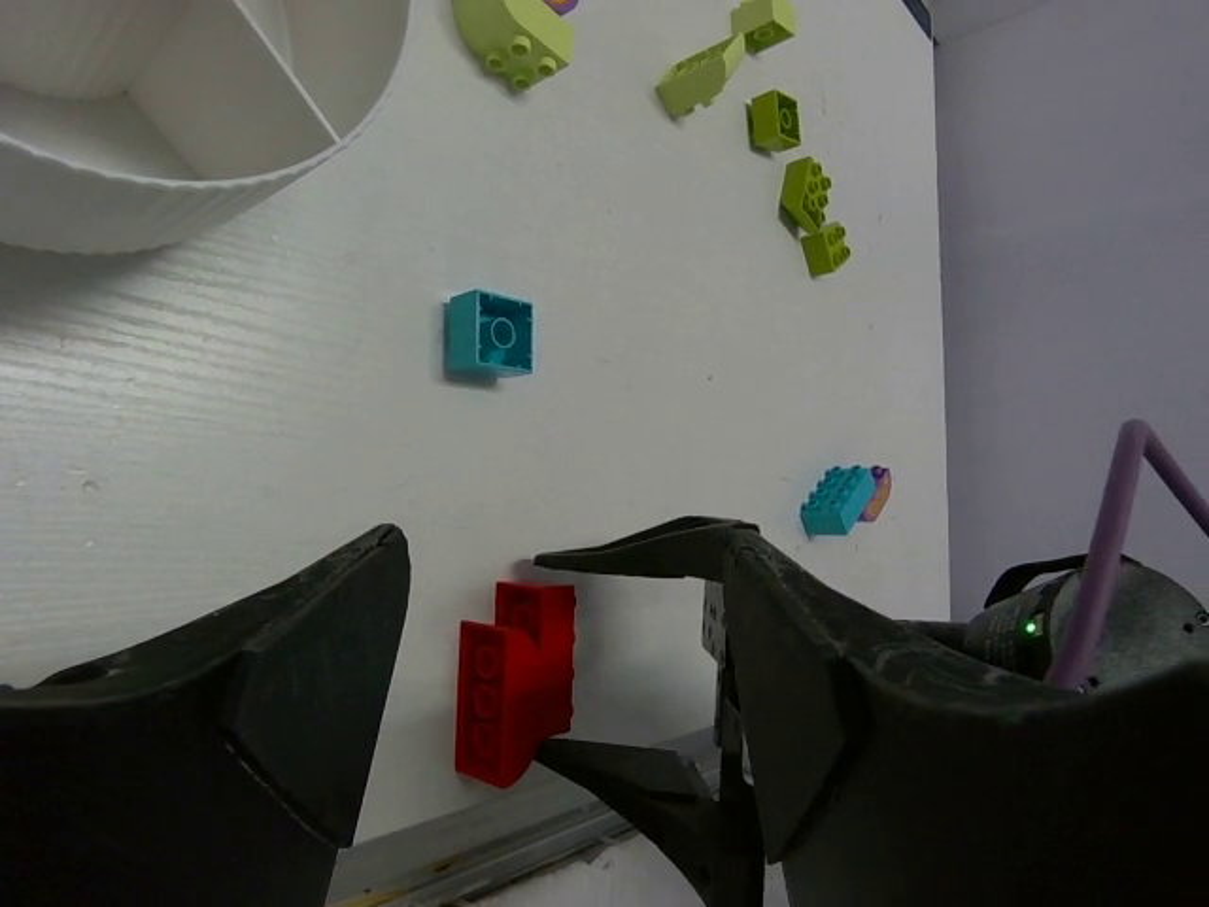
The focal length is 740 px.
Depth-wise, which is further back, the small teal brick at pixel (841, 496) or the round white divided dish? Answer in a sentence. Of the pair the small teal brick at pixel (841, 496) and the round white divided dish, the one farther out is the small teal brick.
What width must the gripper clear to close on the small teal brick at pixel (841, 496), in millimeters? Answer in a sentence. The small teal brick at pixel (841, 496) has a width of 37 mm.
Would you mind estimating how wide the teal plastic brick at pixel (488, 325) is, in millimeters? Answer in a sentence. To grasp the teal plastic brick at pixel (488, 325), the gripper must open about 37 mm.
